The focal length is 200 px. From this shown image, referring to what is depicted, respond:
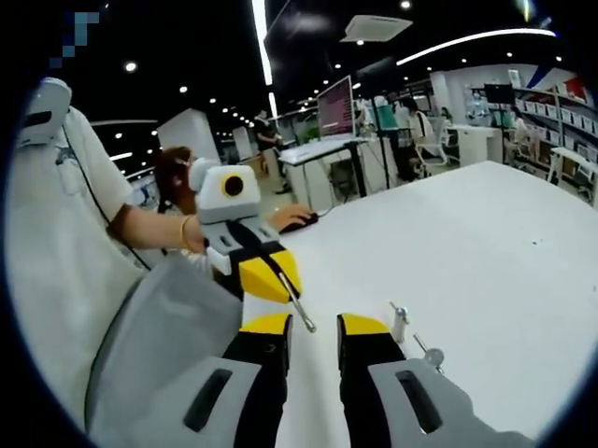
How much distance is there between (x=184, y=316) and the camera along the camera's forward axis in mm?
231

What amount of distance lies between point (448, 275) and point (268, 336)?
296 mm

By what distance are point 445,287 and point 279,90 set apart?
508.8 cm

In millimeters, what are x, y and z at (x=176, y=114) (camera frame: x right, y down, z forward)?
(-2734, -2353, 2891)

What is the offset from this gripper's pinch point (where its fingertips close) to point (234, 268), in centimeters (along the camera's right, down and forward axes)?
(-6.8, -2.8, 3.3)

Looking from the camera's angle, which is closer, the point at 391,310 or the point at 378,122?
the point at 391,310

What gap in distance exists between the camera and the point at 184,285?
0.26 meters

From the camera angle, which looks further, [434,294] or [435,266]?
[435,266]

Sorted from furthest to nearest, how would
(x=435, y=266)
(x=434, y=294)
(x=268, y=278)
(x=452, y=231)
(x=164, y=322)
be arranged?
(x=452, y=231) > (x=435, y=266) > (x=434, y=294) > (x=164, y=322) > (x=268, y=278)

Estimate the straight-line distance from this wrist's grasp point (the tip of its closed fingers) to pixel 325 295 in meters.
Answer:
0.19

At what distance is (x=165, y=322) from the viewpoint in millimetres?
197

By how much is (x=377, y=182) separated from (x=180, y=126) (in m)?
3.71

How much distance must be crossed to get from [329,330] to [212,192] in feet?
0.74

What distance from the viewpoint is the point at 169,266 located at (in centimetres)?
25.0

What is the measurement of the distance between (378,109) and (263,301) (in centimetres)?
187.9

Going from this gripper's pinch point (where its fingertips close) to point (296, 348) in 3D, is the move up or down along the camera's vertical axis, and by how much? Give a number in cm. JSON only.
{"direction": "down", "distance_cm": 9.8}

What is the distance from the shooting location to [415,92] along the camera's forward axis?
3.86 meters

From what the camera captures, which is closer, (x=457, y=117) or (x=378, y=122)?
(x=378, y=122)

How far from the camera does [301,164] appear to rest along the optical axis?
594 mm

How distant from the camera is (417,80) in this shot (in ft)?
11.99

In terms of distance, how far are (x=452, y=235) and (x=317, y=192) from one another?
5.914 feet

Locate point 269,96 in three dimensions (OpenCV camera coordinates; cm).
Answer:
(-99.9, -336.2, 417.6)

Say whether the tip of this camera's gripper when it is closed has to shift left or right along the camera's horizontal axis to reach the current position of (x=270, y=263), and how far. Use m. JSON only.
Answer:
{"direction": "left", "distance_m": 0.037}

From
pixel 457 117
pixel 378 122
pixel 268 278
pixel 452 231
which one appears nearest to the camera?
pixel 268 278

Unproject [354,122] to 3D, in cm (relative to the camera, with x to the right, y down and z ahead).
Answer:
(16.0, -37.0, 61.2)

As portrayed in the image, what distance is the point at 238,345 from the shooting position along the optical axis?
75 millimetres

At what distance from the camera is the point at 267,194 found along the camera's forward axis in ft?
12.33
